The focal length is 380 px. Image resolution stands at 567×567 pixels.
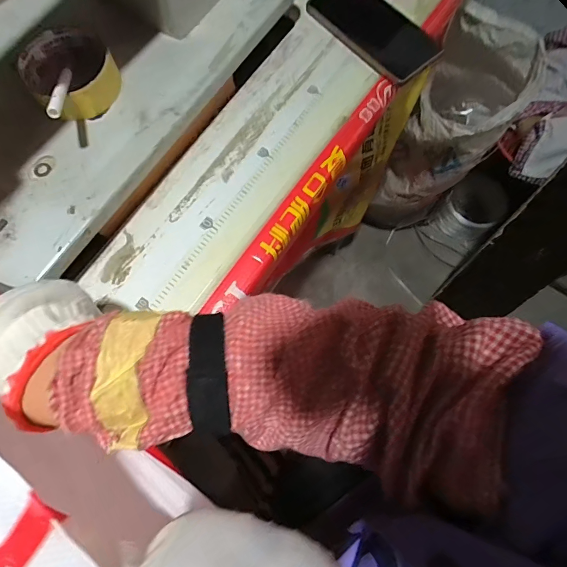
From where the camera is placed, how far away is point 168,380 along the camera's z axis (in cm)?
20.3

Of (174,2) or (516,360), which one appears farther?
(174,2)

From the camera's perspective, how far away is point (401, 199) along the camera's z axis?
0.907m

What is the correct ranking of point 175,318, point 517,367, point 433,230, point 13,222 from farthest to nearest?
point 433,230 → point 13,222 → point 175,318 → point 517,367

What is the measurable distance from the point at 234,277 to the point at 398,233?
0.942 meters

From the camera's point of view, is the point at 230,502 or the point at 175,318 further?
the point at 230,502

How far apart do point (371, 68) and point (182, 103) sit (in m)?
0.234

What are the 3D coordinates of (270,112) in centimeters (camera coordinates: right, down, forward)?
(-1.5, -19.2, 42.4)

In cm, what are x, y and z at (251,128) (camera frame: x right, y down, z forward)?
(-3.5, -17.1, 41.7)

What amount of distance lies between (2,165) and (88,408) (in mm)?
264

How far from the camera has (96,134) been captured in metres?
0.346

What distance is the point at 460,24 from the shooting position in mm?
655

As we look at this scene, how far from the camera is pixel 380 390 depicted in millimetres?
183

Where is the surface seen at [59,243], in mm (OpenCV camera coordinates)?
(-189, -34, 318)

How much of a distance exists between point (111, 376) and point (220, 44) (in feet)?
1.104

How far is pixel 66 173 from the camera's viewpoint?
335 mm

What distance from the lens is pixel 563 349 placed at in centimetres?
18.4

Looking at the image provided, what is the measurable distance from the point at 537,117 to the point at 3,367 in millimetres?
921

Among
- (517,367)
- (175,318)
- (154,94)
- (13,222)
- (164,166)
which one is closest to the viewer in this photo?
(517,367)

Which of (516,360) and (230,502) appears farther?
(230,502)

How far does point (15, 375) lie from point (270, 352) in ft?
0.456

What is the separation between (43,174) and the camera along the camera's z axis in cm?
33.6

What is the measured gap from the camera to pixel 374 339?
0.629 feet
